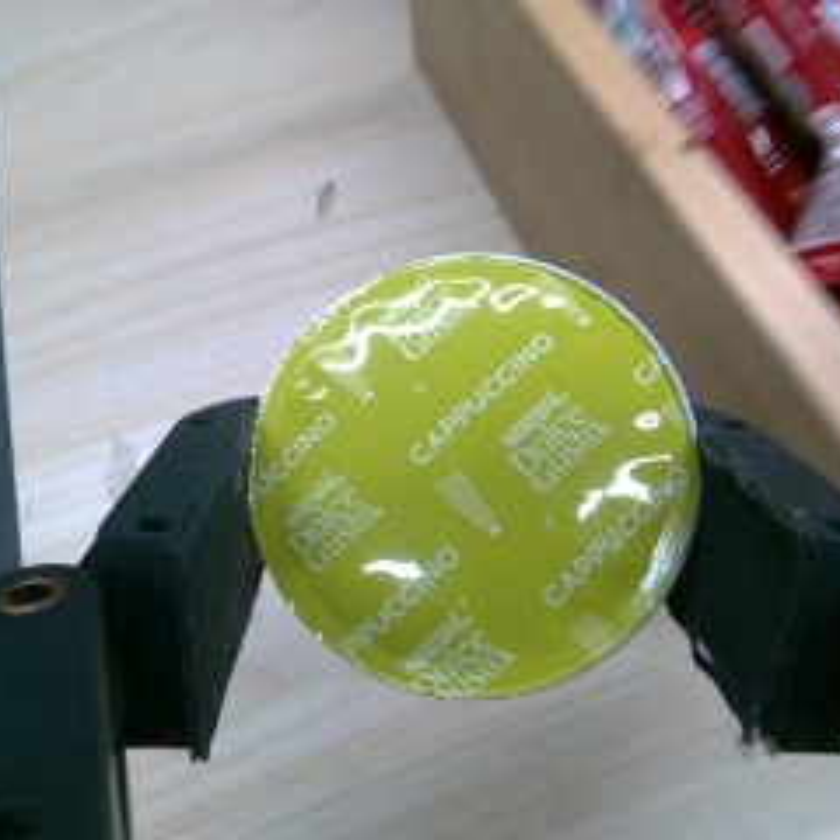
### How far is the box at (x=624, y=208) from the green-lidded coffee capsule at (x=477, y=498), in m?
0.100

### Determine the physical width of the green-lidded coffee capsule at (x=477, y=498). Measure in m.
0.051

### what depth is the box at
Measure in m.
0.160

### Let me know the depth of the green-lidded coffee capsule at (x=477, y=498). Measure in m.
0.085

